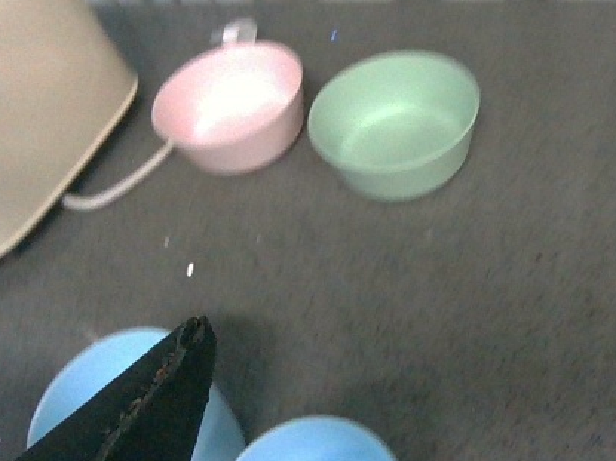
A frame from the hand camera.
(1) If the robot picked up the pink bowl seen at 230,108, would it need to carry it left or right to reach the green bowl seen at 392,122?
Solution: right
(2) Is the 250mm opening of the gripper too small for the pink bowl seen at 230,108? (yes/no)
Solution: No
